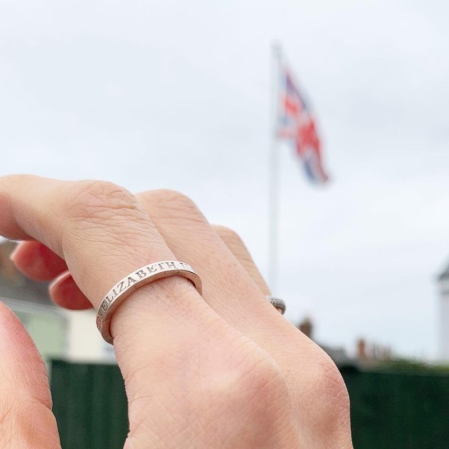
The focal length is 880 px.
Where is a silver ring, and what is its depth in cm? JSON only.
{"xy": [136, 284], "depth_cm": 15.1}
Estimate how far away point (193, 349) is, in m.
0.145
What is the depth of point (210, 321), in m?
0.149
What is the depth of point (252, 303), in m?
0.171
